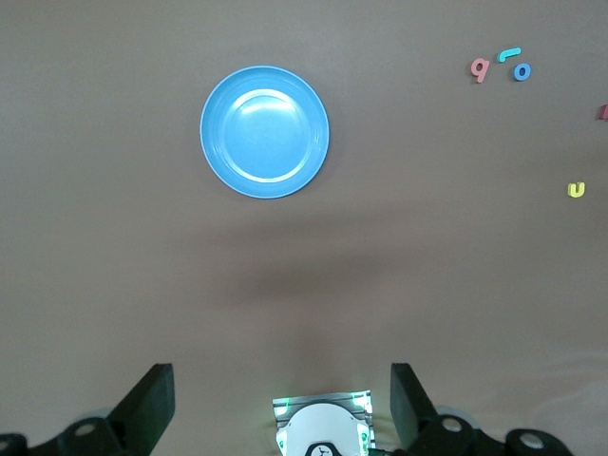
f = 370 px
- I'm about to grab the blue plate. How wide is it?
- Roughly 19.8 cm
